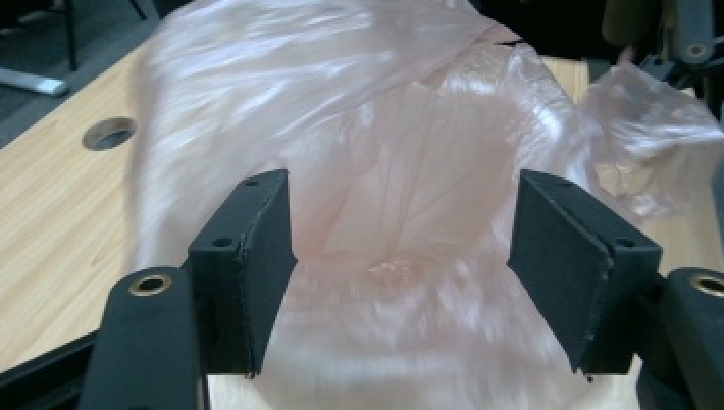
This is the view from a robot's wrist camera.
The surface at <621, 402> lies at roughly 24.2 cm from the camera.
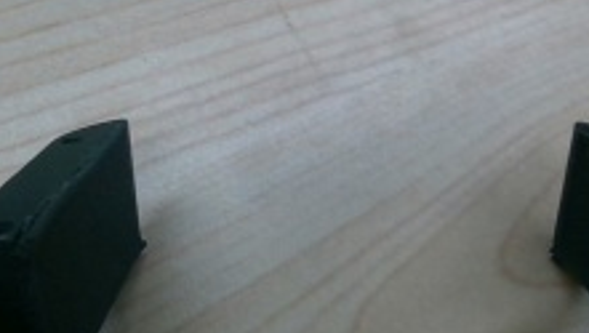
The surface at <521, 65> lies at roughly 11.9 cm from the camera.
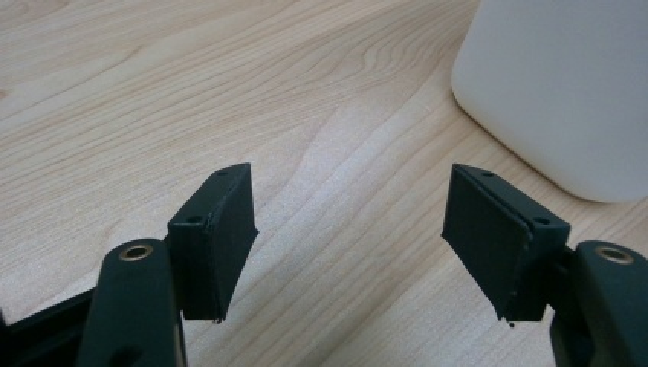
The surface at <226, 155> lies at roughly 14.5 cm from the camera.
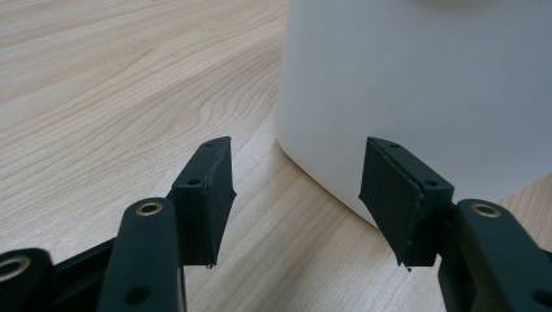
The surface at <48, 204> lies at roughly 12.8 cm from the camera.
